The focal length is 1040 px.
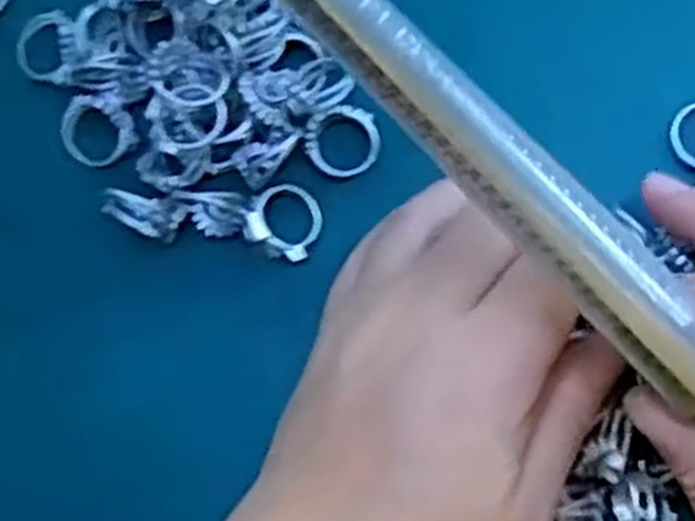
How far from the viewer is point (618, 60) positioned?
0.32 meters

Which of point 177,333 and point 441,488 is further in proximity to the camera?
point 177,333

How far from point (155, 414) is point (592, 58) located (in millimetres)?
172

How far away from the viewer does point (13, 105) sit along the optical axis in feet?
1.09

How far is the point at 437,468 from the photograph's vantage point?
244 mm

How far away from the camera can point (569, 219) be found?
0.715 feet

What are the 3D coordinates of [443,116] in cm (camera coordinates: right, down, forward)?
(1.9, -2.8, 20.1)

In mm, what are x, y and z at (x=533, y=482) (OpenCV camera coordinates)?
(46, 54, 257)

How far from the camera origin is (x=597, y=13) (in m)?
0.33

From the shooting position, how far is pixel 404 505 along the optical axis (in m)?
0.24

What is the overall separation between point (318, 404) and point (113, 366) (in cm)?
7.9

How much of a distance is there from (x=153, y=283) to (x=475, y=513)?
0.13 meters

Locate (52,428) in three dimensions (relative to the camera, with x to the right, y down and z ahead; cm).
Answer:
(-8.5, 4.9, 31.8)

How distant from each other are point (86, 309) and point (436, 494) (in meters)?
0.13

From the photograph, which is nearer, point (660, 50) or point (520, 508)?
point (520, 508)

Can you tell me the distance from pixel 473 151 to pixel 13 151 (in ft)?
0.58

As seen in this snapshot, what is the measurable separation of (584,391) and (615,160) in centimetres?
7.9

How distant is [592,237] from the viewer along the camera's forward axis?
222 mm

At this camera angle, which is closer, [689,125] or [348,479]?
[348,479]

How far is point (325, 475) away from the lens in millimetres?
256

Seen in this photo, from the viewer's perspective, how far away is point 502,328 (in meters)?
0.26
